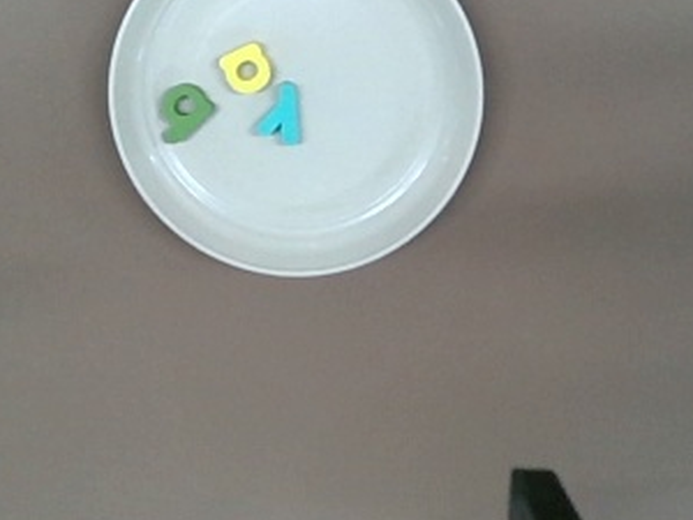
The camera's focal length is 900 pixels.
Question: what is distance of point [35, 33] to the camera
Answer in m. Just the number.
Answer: 0.474

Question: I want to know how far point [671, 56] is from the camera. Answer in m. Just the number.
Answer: 0.486

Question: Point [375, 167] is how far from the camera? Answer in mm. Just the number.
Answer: 502

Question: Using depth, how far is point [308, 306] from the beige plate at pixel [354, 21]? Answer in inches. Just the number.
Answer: 6.7

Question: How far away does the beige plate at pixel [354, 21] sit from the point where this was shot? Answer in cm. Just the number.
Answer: 47.1

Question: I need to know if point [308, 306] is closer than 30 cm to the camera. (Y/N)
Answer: N

